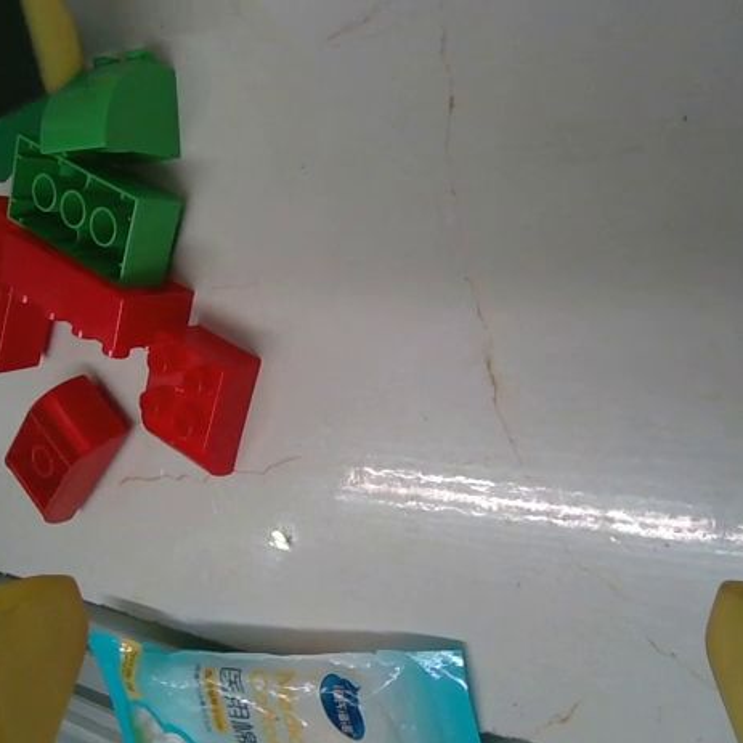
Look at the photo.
which way should the gripper go, right or left, to give the glossy hollow green brick at column 111, row 220 more room?
(a) right
(b) left
a
So the gripper's too far from the glossy hollow green brick at column 111, row 220 — which way should it move in the image, up or down?
(a) up
(b) down
a
